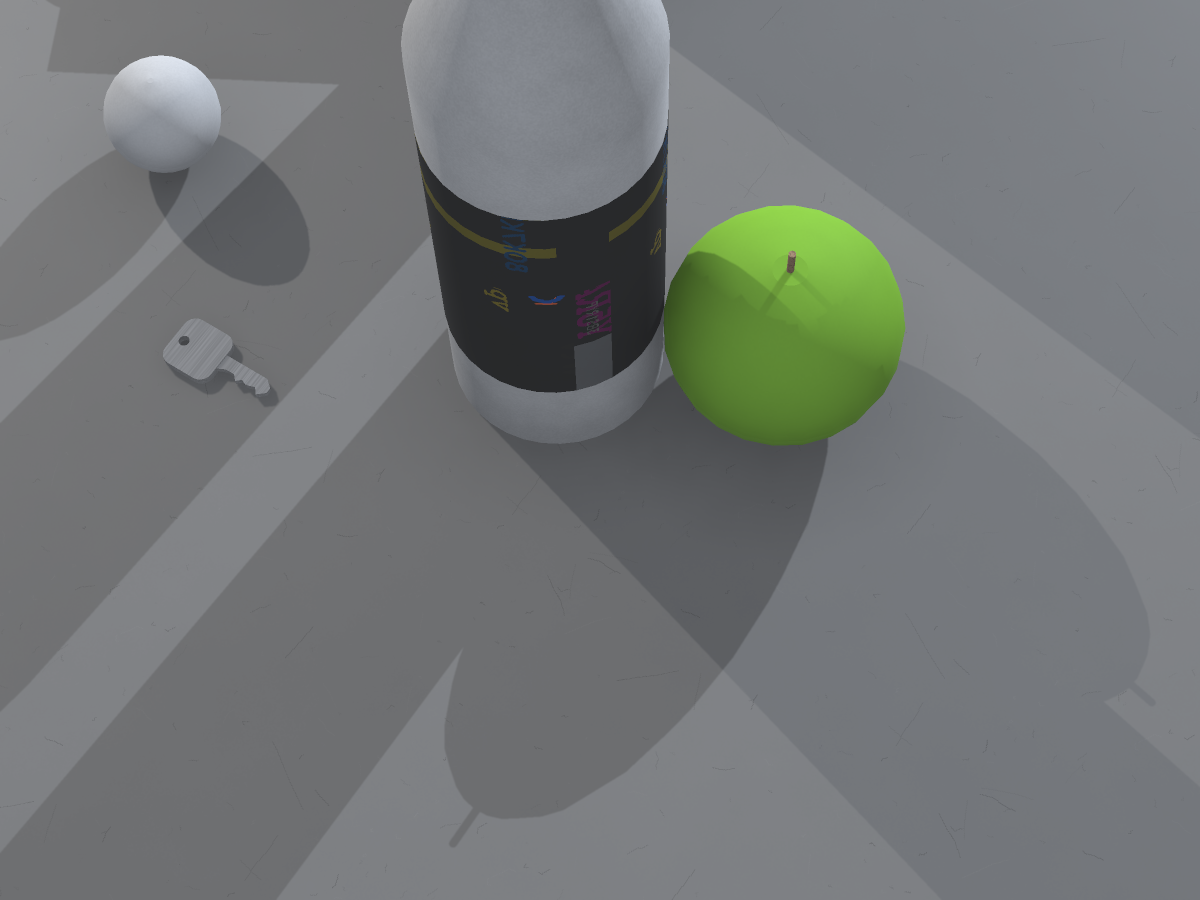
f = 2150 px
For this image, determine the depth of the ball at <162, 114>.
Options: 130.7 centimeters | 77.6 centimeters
77.6 centimeters
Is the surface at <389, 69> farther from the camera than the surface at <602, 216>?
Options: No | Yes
Yes
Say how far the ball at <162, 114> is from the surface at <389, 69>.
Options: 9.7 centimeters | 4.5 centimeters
9.7 centimeters
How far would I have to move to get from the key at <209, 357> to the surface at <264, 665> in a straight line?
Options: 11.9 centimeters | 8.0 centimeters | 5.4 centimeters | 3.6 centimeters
11.9 centimeters
